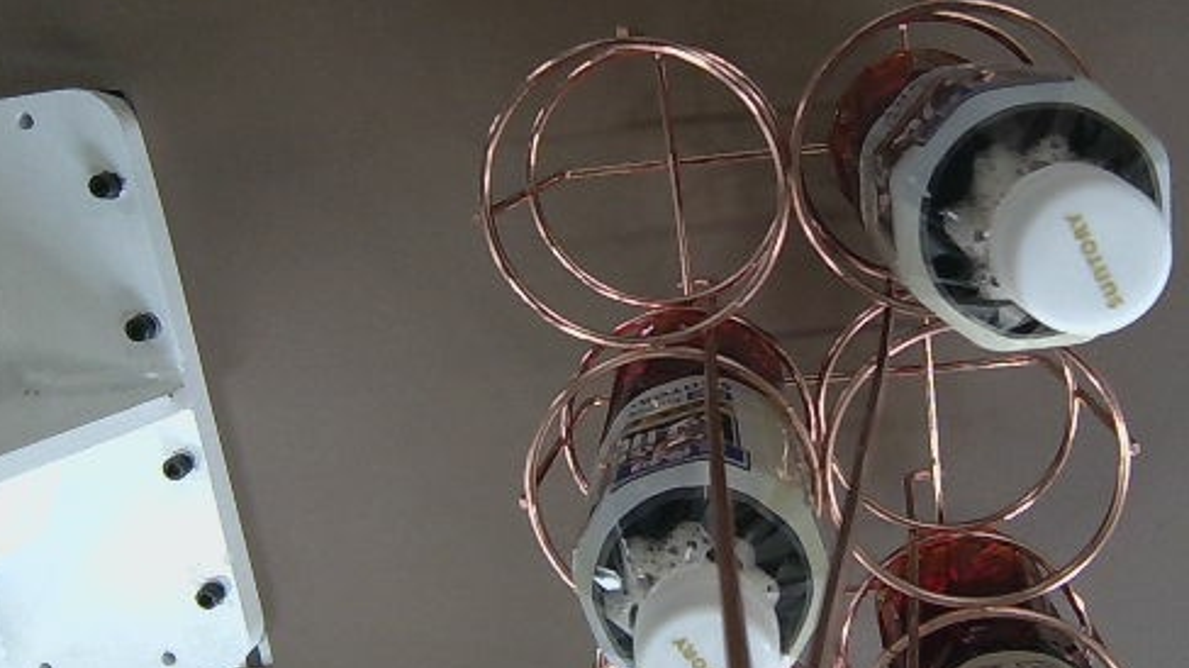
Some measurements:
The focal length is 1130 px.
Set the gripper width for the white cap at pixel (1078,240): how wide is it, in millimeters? 38 mm
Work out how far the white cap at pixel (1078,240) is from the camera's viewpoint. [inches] 9.7 in
